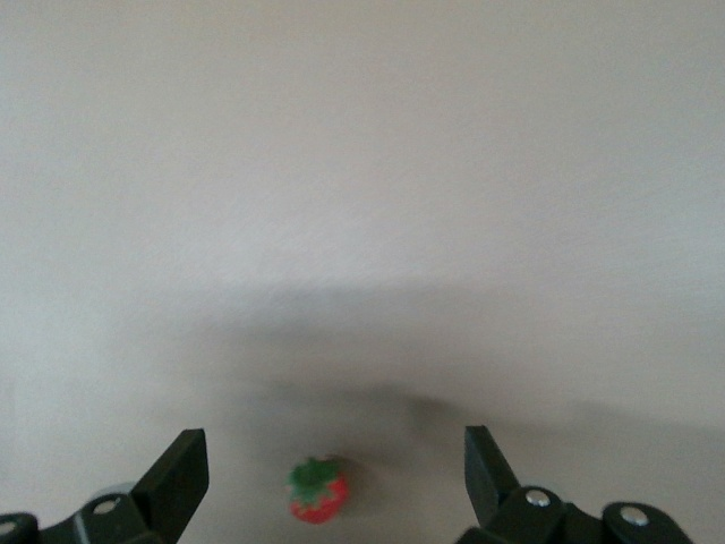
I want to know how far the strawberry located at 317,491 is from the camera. Approximately 23.0 centimeters.
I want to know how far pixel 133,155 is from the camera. Approximately 30.3 centimeters.
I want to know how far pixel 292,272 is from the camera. Approximately 25.4 centimeters.
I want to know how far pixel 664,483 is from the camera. Approximately 18.4 centimeters.
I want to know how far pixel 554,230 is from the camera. Approximately 20.0 centimeters.
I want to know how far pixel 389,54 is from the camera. Approximately 23.1 centimeters.
